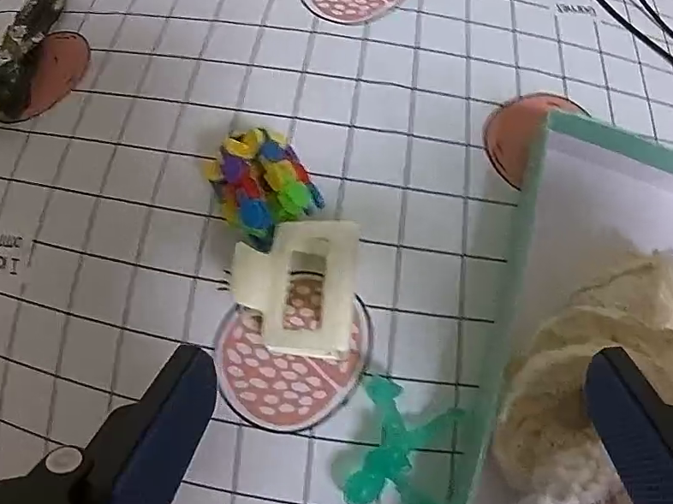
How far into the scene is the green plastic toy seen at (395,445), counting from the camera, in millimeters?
197
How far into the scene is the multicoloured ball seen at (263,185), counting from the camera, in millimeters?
209
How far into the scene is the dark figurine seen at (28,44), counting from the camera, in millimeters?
225
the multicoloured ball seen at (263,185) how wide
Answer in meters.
0.039
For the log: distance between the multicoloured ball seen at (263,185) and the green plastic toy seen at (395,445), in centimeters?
11.8
